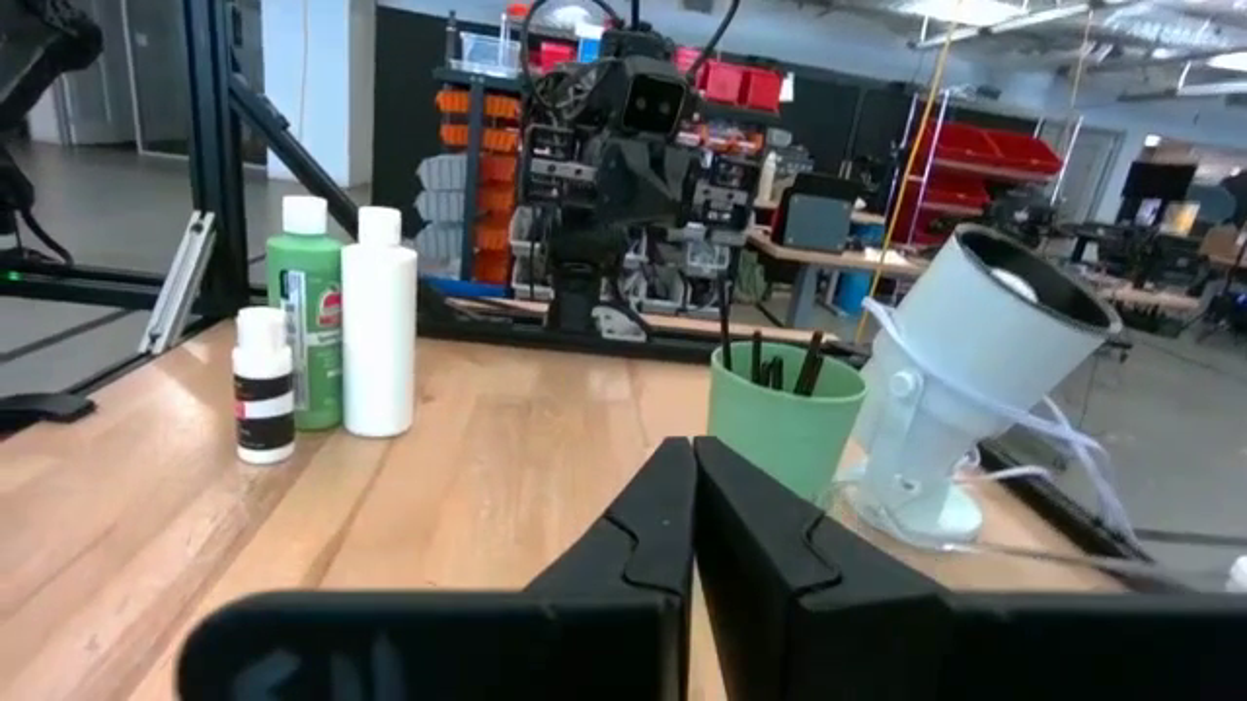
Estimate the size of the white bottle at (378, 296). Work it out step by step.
Physical size: about 16.3 cm
Edge pixels: (378, 207), (378, 437)
Size in pixels = 437 - 207 = 230 px
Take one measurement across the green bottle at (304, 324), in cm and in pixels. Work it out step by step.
Physical size: about 16.0 cm
Edge pixels: (304, 197), (304, 429)
Size in pixels = 429 - 197 = 232 px
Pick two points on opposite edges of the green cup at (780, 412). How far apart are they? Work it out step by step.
Physical size: about 7.5 cm
Edge pixels: (712, 385), (845, 439)
Size in pixels = sqrt((845 - 712)^2 + (439 - 385)^2) = 144 px
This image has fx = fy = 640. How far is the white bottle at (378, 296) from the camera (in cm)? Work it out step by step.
Depth = focal length * physical size / size in pixels = 640 * 16.3 / 230 = 45.4 cm
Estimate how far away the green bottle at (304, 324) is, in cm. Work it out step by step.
Depth = focal length * physical size / size in pixels = 640 * 16.0 / 232 = 44.1 cm
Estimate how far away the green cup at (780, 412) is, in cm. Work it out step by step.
Depth = focal length * physical size / size in pixels = 640 * 7.5 / 144 = 33.3 cm
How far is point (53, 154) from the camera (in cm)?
471.3
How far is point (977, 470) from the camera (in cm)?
54.0
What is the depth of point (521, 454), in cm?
46.8
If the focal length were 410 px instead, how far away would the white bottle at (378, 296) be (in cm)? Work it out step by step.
Depth = focal length * physical size / size in pixels = 410 * 16.3 / 230 = 29.1 cm
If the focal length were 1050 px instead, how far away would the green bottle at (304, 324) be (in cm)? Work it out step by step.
Depth = focal length * physical size / size in pixels = 1050 * 16.0 / 232 = 72.4 cm
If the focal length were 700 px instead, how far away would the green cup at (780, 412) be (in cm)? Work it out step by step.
Depth = focal length * physical size / size in pixels = 700 * 7.5 / 144 = 36.5 cm
